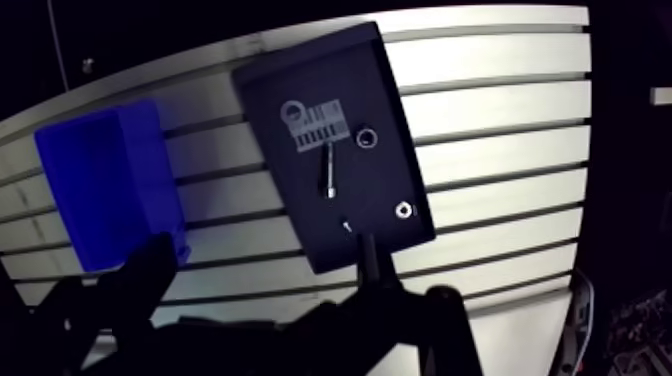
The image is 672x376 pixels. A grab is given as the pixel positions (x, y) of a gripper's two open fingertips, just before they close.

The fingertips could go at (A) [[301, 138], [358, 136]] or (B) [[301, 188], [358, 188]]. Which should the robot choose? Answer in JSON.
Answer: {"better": "B", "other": "slips"}

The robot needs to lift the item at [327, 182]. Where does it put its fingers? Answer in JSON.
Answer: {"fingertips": [[302, 168], [357, 173]]}

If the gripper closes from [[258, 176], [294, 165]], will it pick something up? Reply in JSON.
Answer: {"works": true}

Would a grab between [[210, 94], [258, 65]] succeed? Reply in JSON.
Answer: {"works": false, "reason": "finger_hits_object"}

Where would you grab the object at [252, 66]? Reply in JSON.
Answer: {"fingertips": [[248, 169], [296, 148]]}

